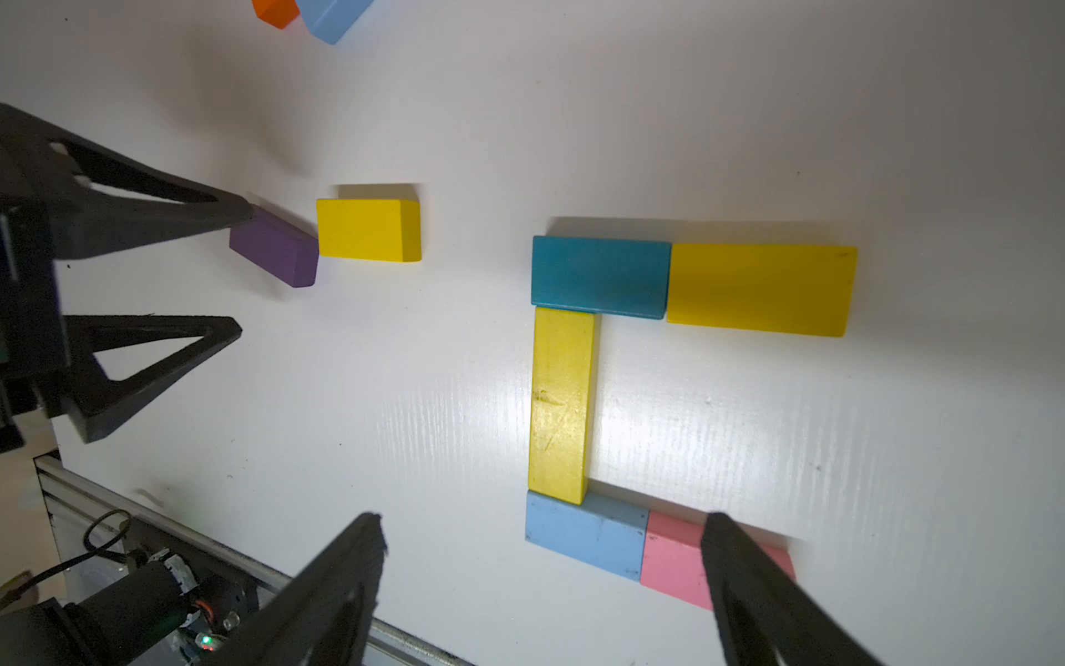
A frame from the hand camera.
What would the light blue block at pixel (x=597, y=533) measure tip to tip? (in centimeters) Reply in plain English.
About 5.8 cm, I think.
